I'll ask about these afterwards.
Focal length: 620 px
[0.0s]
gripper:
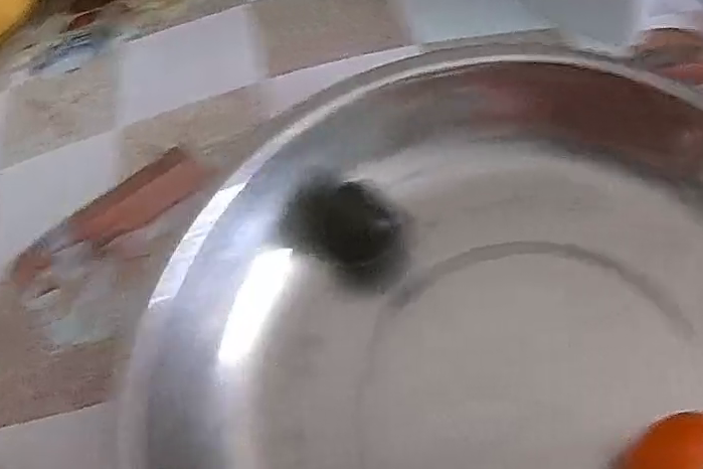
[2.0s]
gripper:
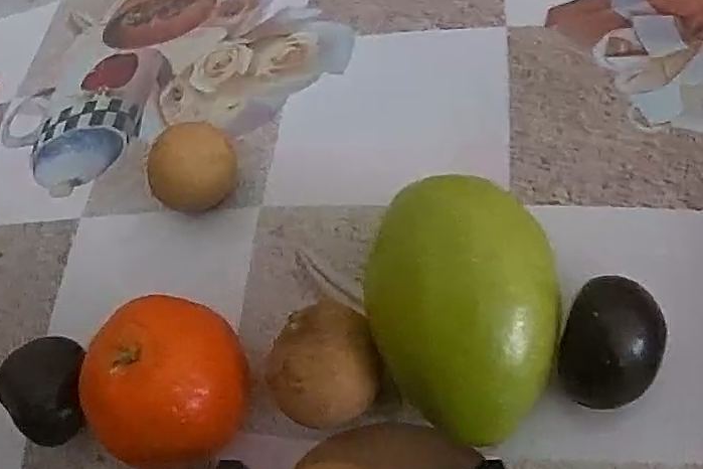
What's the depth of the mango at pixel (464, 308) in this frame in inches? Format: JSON {"estimate_in": 4.4}
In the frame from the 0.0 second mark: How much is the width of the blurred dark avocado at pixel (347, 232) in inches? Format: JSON {"estimate_in": 1.1}
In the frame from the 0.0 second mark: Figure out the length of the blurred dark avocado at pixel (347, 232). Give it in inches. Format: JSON {"estimate_in": 1.7}
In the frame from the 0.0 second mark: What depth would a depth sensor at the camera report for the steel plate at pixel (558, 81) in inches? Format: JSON {"estimate_in": 7.6}
